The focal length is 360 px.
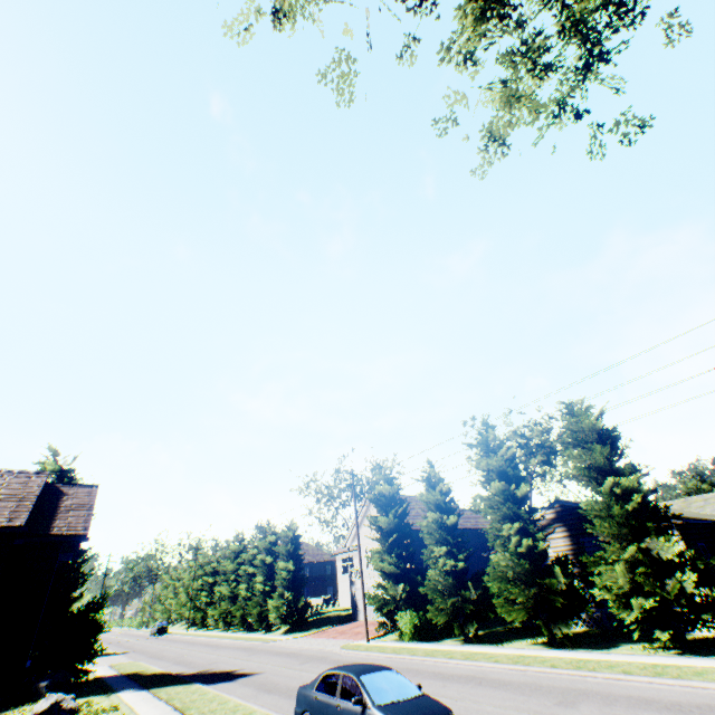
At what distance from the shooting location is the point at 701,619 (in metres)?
14.0

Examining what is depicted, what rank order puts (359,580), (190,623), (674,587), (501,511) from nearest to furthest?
(674,587) < (501,511) < (359,580) < (190,623)

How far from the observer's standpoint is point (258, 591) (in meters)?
41.9

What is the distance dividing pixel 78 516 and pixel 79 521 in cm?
29

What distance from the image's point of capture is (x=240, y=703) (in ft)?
45.7

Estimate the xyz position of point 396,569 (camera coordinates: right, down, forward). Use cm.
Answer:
(281, 1544, 2608)

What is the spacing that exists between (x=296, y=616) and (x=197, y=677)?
21829 mm

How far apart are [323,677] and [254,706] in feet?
20.4

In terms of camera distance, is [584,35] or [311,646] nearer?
[584,35]

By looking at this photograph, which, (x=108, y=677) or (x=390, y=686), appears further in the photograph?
(x=108, y=677)

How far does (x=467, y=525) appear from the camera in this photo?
3828 cm

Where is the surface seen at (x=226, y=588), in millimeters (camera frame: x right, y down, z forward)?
(-18279, 32124, 49781)

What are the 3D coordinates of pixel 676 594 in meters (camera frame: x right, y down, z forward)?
(12.69, 9.45, 14.23)

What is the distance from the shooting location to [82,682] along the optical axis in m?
23.4

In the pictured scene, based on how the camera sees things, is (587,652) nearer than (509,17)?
No

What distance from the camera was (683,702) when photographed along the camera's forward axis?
31.5ft

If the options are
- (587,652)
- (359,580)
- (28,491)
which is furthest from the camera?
(359,580)

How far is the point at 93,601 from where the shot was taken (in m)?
24.8

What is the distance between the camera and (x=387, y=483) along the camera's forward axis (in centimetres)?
3041

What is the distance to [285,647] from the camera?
27625mm

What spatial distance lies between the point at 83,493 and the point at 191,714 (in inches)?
360

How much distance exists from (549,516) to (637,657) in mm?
9243

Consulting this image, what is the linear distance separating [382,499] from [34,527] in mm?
22755
